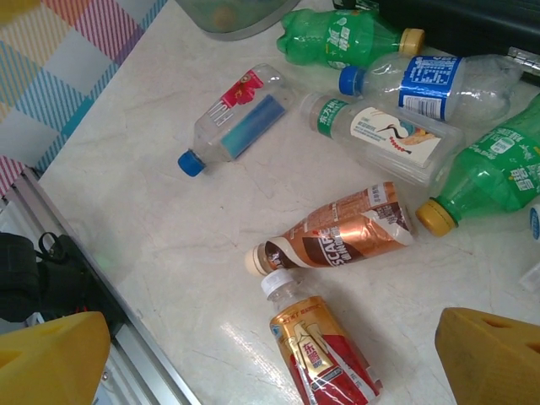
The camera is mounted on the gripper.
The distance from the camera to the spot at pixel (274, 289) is 30.5cm.
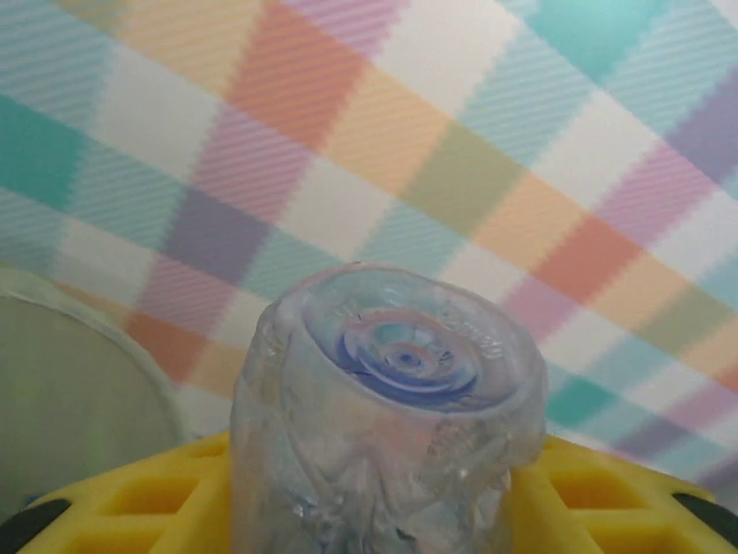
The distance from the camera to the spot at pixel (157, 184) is 41.5cm.
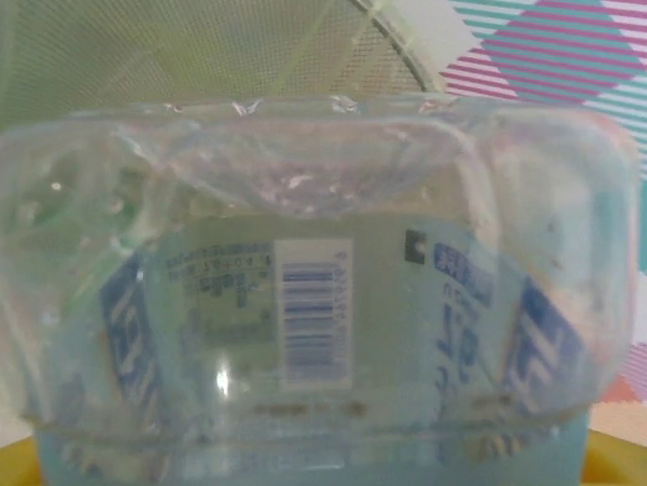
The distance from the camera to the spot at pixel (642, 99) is 36.8cm.
